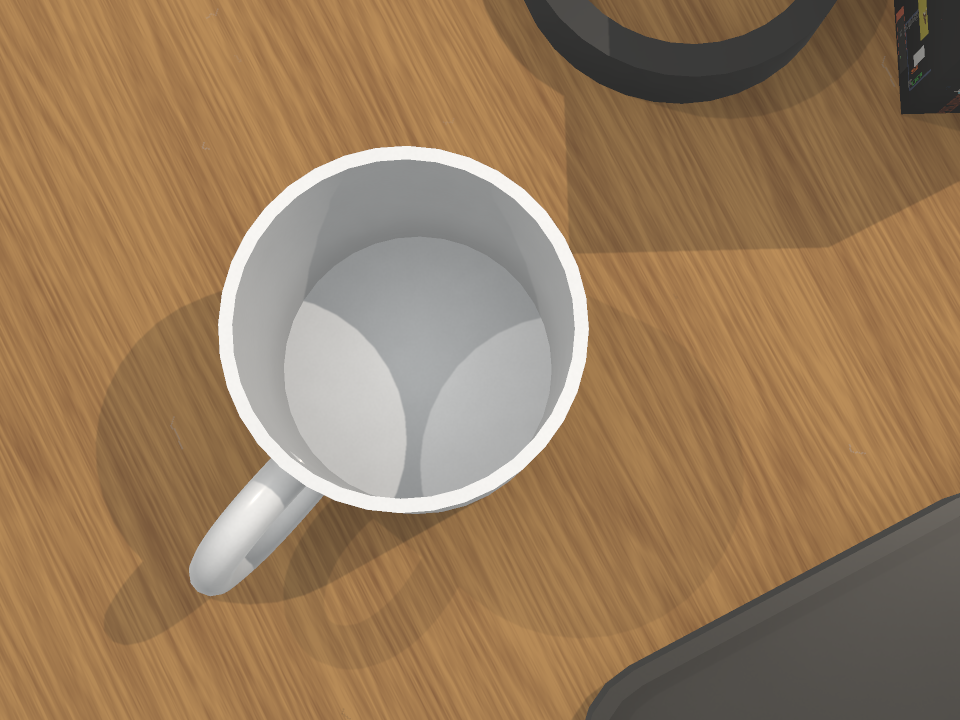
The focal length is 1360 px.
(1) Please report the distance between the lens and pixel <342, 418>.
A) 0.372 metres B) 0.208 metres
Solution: A)
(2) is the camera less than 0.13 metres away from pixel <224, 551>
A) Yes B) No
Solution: B)
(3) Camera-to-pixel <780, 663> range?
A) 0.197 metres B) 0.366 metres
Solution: B)
